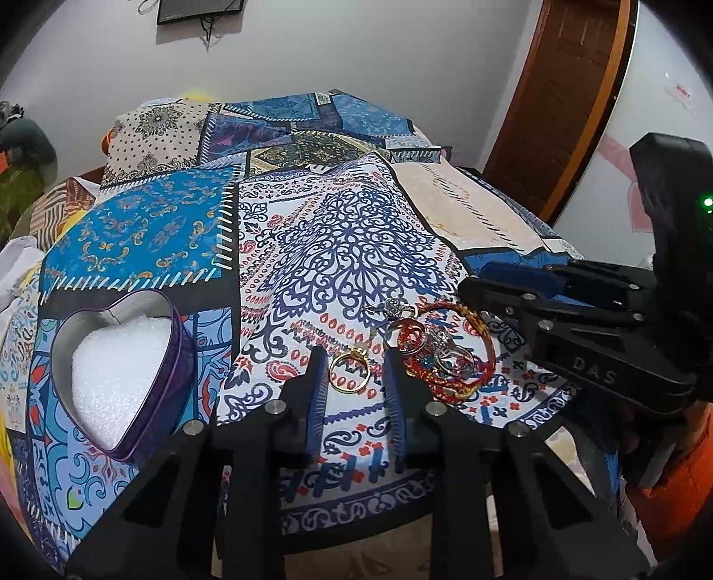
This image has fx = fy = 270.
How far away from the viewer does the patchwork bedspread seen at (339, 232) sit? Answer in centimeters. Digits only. 17.6
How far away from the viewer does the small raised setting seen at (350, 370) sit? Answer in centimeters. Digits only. 11.9
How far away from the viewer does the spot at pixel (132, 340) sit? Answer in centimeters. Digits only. 12.0
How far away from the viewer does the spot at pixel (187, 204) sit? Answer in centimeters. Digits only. 22.9
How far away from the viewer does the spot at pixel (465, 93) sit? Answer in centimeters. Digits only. 145.4
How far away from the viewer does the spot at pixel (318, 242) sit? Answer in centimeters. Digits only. 17.3
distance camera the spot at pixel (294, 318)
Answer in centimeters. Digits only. 13.2
